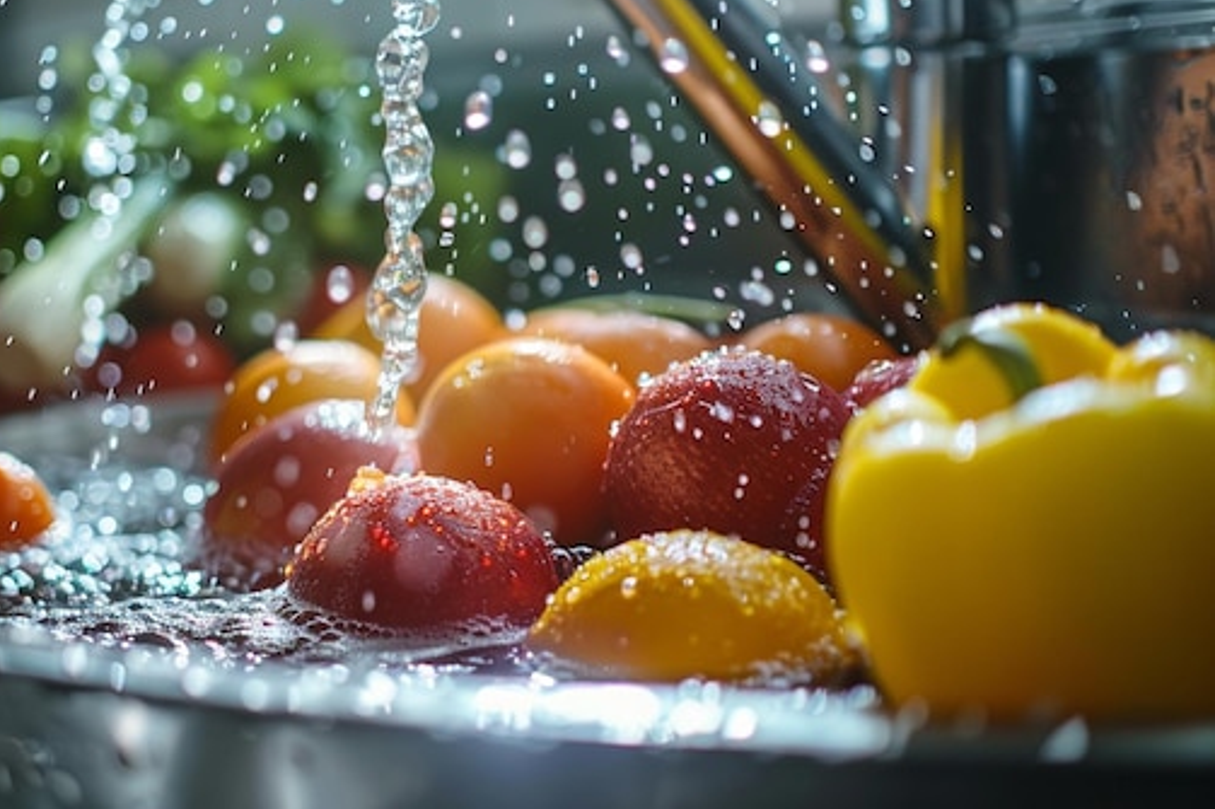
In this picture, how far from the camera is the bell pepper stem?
Looks like 767mm.

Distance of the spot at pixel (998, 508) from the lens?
It's 706mm away.

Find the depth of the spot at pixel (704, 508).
The spot at pixel (704, 508) sits about 939mm away.

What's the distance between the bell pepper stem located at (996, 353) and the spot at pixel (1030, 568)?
Somewhere around 81mm.

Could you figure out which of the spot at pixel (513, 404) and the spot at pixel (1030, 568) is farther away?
The spot at pixel (513, 404).

